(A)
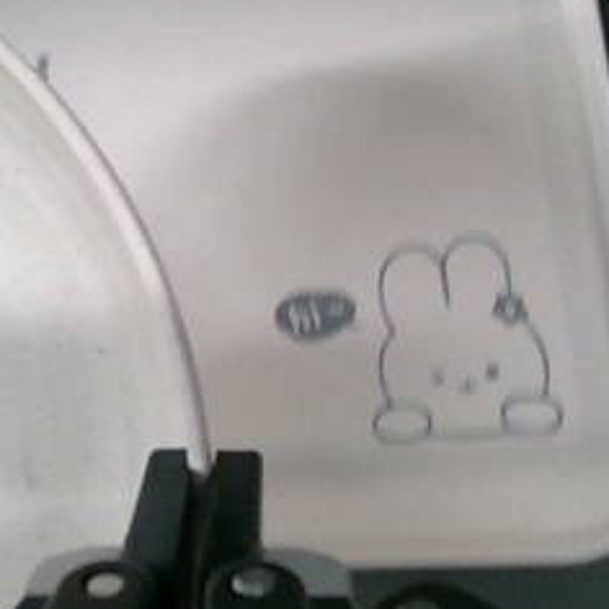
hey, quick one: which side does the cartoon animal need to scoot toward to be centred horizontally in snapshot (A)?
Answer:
left
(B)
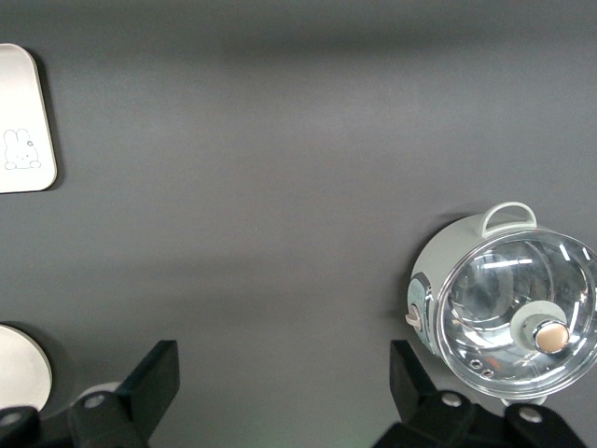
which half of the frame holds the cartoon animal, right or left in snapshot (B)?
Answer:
left
